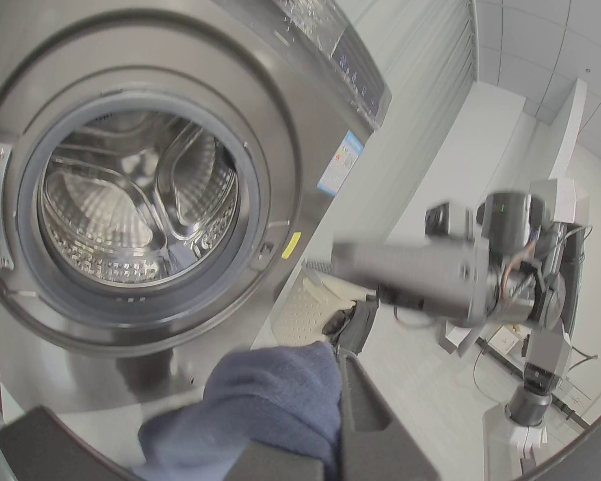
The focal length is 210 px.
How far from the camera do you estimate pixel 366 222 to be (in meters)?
1.876

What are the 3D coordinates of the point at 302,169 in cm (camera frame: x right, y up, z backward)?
(0.2, 11.2, -32.3)

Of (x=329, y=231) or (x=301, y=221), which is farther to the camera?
(x=329, y=231)

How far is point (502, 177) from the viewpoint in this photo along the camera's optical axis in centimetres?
170.6

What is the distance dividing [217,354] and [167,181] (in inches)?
16.83

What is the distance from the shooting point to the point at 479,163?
180.1 centimetres

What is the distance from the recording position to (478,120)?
1768 millimetres

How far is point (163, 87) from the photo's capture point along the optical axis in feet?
0.521

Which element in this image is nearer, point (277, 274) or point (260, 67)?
point (260, 67)

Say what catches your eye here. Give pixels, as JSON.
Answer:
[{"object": "cloth", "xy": [263, 400]}]

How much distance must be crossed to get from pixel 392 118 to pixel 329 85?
131.7 cm

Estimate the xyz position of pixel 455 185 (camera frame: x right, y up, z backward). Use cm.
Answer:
(175.8, 64.4, -196.3)

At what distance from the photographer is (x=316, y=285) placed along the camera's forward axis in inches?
26.80

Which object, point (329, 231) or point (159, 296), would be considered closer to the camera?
point (159, 296)

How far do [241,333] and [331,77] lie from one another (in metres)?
0.529

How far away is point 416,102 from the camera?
4.251ft

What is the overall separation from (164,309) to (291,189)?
288 mm

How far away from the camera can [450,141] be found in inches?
78.01
